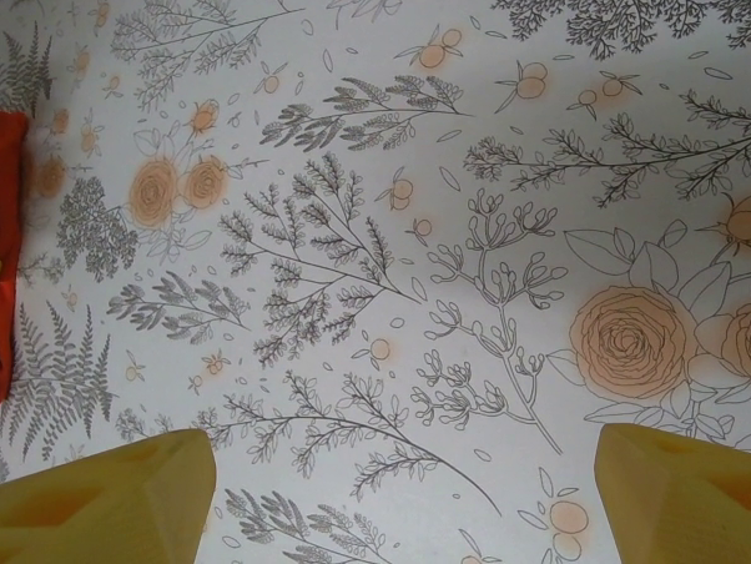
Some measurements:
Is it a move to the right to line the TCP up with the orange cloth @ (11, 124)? no
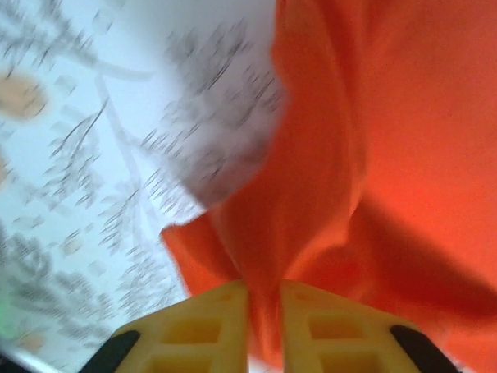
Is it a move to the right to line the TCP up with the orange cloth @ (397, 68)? yes
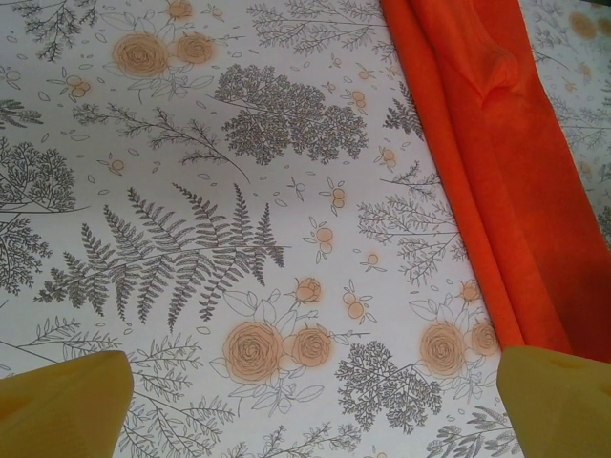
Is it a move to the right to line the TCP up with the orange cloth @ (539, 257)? yes
